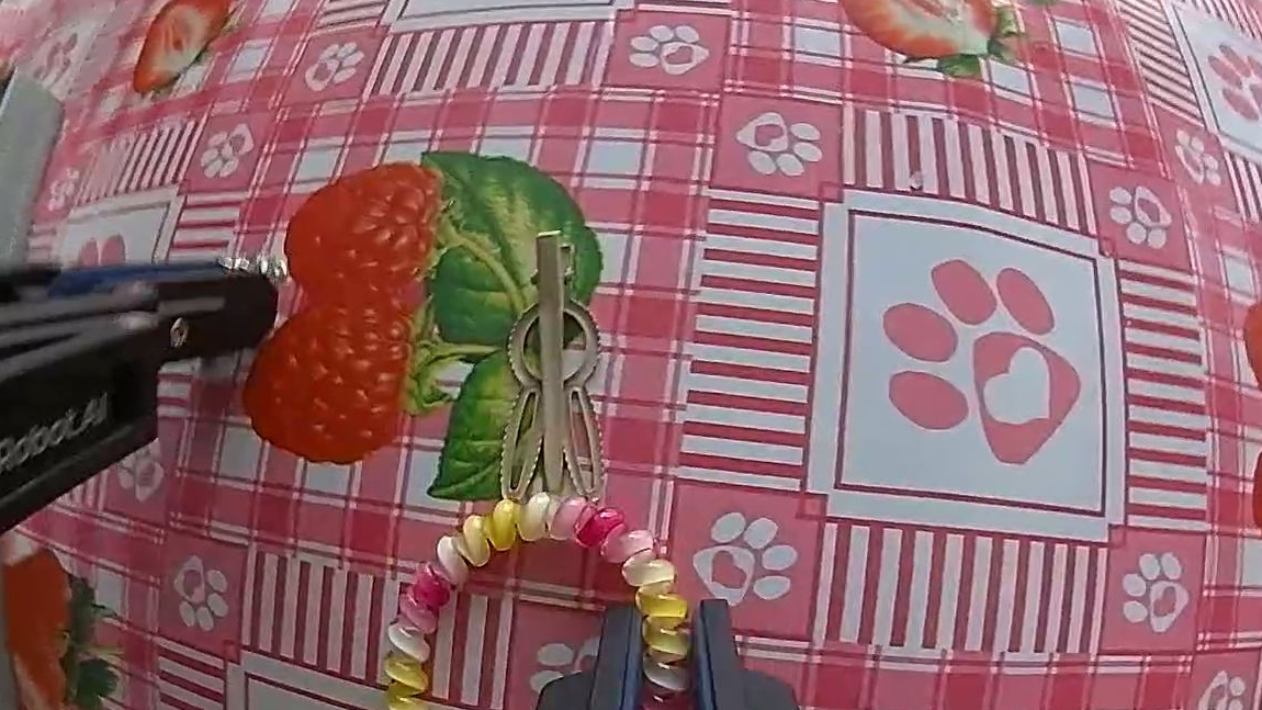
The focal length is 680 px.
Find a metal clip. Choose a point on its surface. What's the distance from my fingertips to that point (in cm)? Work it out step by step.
Where the fingertips would meet: pixel (666, 640), depth ≈ 12.9 cm
Metal clip: pixel (553, 430), depth ≈ 13.8 cm
Ahead = object depth - fingertip depth = 13.8 - 12.9 = 0.9 cm
Right of the fingertips ≈ -2.3 cm
Down from the fingertips ≈ -4.1 cm
Straight-line distance = sqrt(ahead^2 + right^2 + down^2) = sqrt(0.9^2 + (-2.3)^2 + (-4.1)^2) = 4.8 cm
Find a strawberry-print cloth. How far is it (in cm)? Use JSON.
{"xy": [937, 103], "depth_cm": 14.4}
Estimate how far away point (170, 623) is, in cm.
13.7
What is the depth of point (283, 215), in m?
0.151
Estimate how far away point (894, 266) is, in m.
0.138
